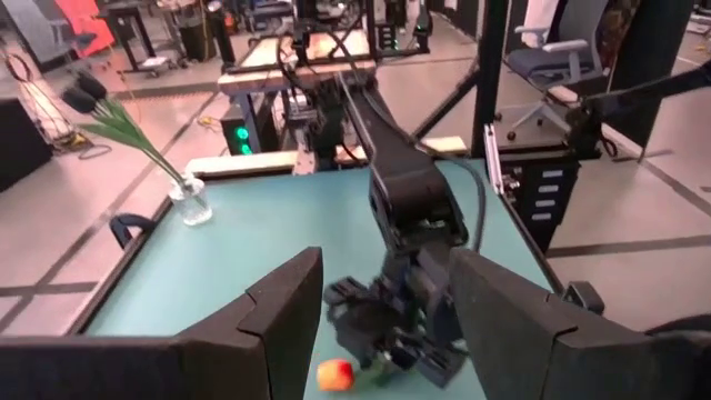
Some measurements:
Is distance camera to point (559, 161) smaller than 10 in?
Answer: No.
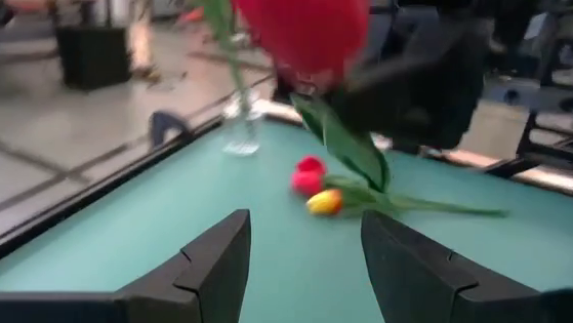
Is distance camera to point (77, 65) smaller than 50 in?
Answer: No.
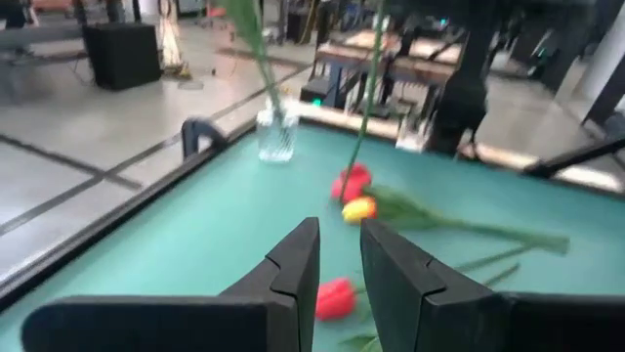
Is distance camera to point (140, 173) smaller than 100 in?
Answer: Yes.
